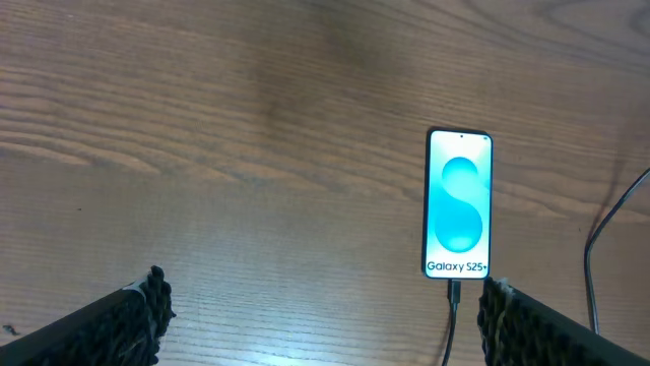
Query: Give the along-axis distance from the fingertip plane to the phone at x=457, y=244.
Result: Along the gripper's pointing direction, the phone lies ahead of the fingertips by 21.5cm.
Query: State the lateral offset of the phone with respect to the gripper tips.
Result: With respect to the gripper tips, the lateral displacement of the phone is 13.8cm to the right.
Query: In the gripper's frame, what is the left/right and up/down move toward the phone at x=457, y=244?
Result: To line the gripper up with the phone at x=457, y=244 in its own frame, it should move 13.8cm to the right and 14.0cm down.
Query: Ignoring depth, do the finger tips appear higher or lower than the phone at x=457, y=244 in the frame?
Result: In the frame, the finger tips appear lower than the phone at x=457, y=244.
